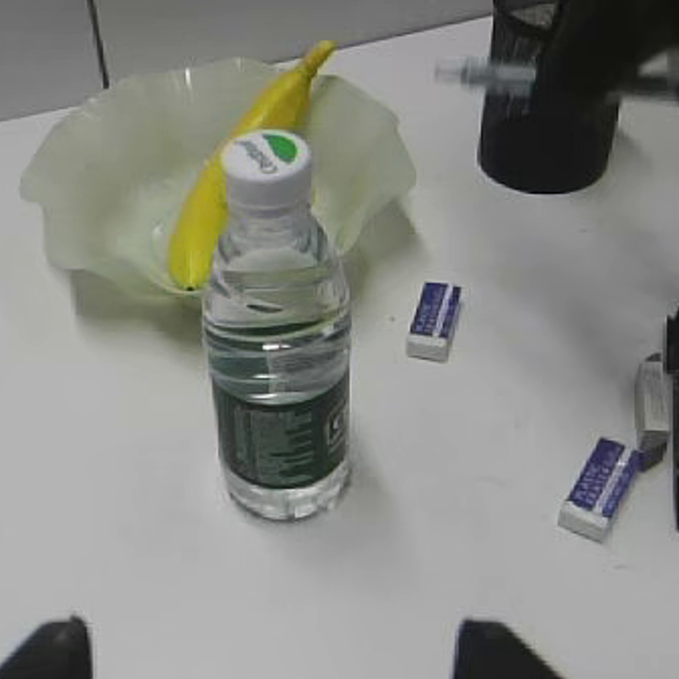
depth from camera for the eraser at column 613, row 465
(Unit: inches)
17.3
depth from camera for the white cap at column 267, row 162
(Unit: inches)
13.1
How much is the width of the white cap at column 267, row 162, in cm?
2.8
